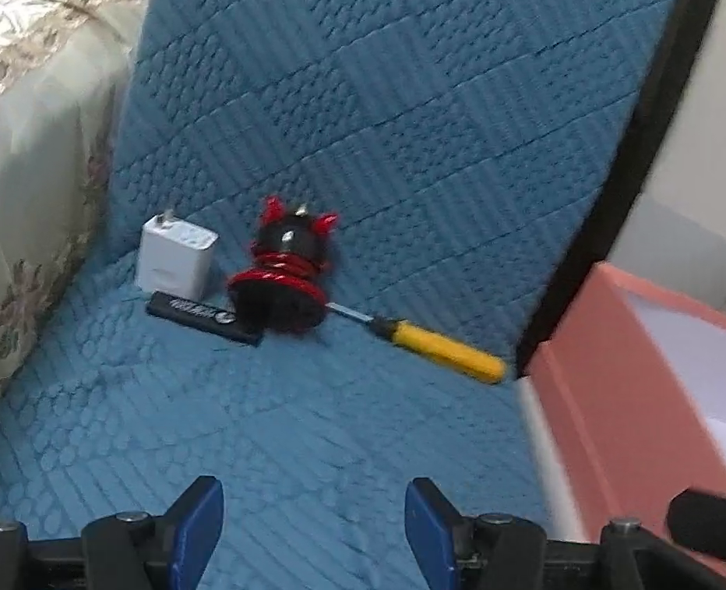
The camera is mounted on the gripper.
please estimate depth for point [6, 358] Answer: Roughly 11.4in.
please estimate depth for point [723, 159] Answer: Roughly 16.9in.
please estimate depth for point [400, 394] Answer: Roughly 16.6in.
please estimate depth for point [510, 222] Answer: Roughly 17.5in.
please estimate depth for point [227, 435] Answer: Roughly 13.2in.
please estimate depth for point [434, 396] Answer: Roughly 17.0in.
